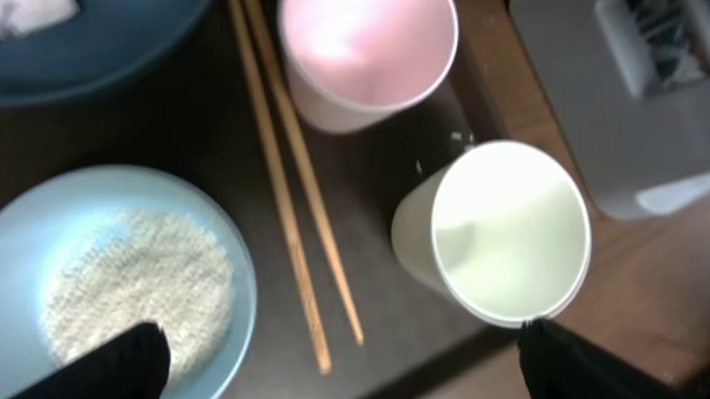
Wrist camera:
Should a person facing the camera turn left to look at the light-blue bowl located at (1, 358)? no
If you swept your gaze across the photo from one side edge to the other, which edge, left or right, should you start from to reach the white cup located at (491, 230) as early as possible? right
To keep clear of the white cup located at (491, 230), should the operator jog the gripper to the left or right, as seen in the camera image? left
